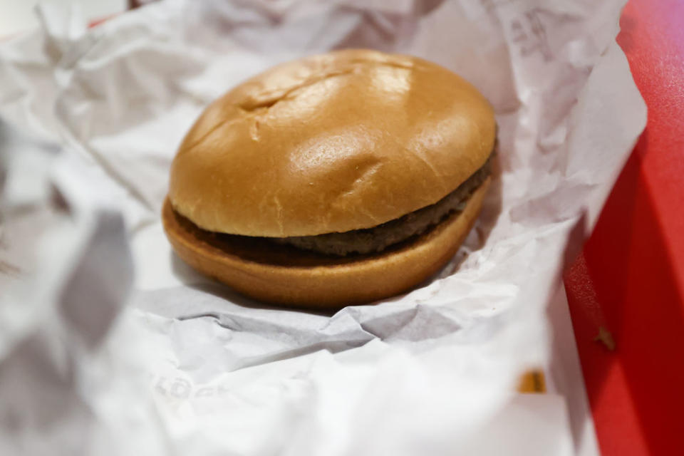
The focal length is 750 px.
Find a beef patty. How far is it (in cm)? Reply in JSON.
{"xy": [391, 226], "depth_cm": 21.0}
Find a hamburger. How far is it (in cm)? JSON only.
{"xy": [330, 178], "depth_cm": 20.2}
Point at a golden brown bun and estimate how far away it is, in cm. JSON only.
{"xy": [315, 269], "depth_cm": 21.2}
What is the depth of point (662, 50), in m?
0.21
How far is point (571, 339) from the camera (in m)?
0.20
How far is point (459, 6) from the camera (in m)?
0.26
